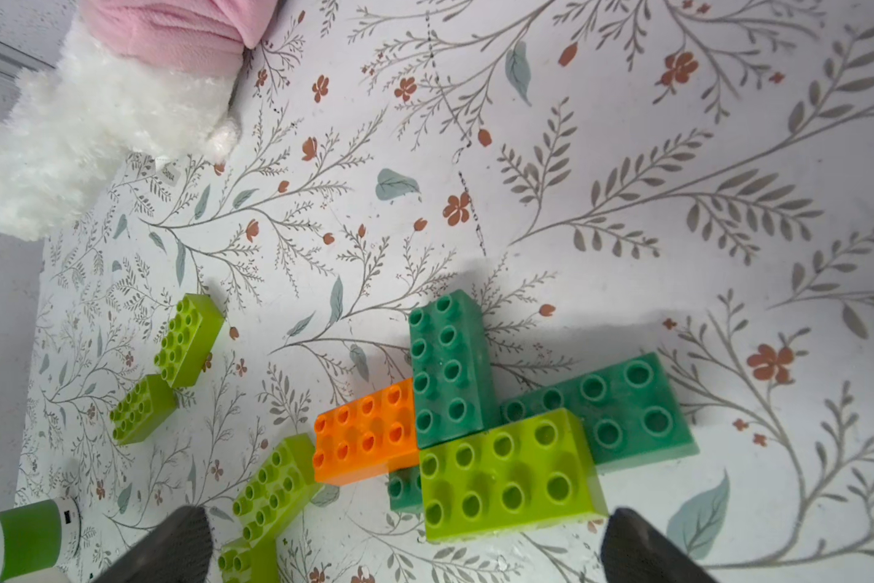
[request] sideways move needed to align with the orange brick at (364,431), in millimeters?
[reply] Laterally, the orange brick at (364,431) lies away from the gripper tips by 22 mm to the left.
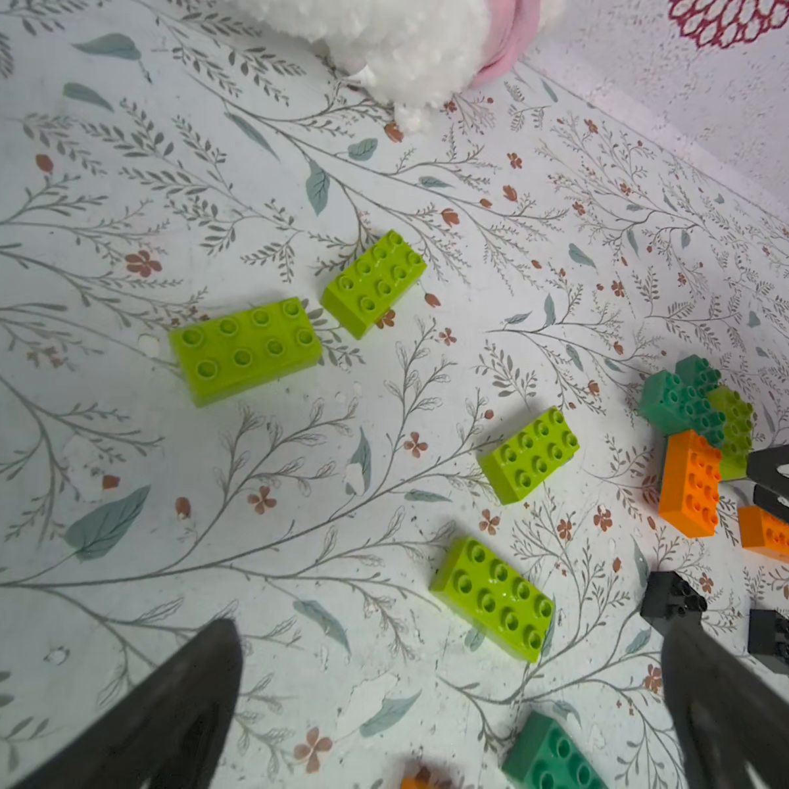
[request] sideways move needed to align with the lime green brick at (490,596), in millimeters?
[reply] Laterally, the lime green brick at (490,596) lies away from the gripper tips by 17 mm to the right.
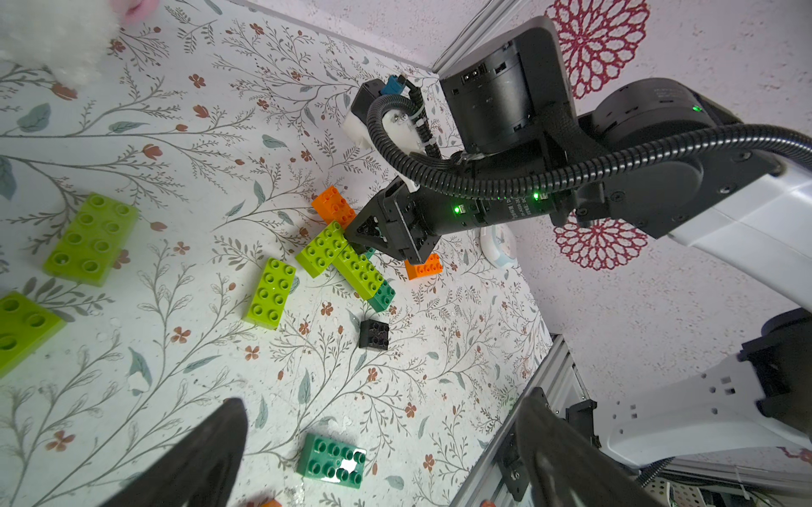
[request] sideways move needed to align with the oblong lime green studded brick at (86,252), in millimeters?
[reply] Laterally, the oblong lime green studded brick at (86,252) lies away from the gripper tips by 230 mm to the left.
